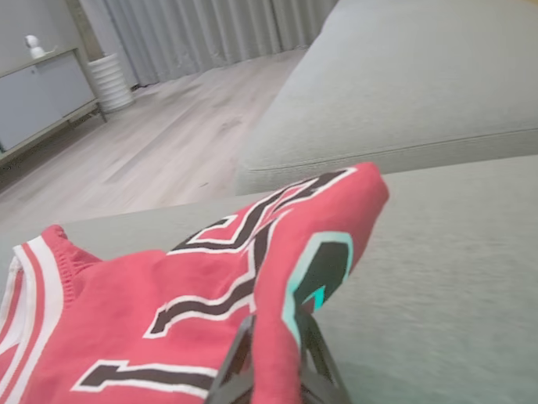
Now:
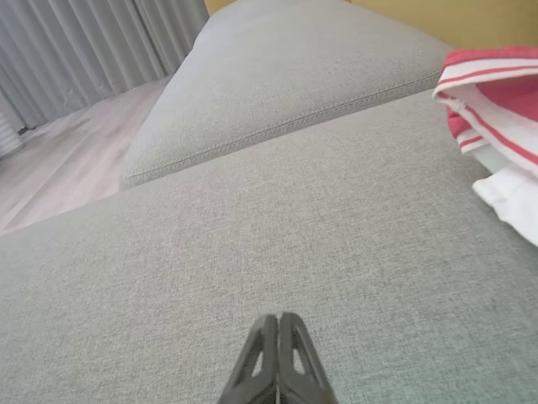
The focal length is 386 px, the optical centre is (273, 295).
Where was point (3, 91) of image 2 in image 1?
[124, 46]
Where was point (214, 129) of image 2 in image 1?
[362, 132]
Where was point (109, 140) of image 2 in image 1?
[215, 110]
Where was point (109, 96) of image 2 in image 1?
[222, 65]
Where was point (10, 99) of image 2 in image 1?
[129, 54]
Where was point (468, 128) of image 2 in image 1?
out of view
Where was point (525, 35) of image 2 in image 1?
out of view
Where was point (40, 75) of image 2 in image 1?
[160, 35]
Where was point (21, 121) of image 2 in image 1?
[135, 78]
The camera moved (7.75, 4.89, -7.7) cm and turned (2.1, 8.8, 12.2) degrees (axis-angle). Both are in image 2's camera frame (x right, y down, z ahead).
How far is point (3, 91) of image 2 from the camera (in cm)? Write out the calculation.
Same point in image 1: (124, 46)
Lens distortion: too large to triangulate
Depth by eye ≈ 328.6 cm
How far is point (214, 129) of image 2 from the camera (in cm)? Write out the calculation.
Same point in image 1: (362, 132)
Lens distortion: small
Without the rotation = (362, 132) rotated by (-2.1, -8.8, -12.2) degrees = (267, 142)
Parallax in x = 267 − 214 = 53 px
Pixels from centre = 267 − 273 = -6 px
Depth = (focal length × move right − pixels from centre × move ahead) / parallax = (386 × 7.75 − (-6) × (-7.7)) / 53 = (2991.5 − 46.2) / 53 = 2945.3 / 53 = 55.6 cm
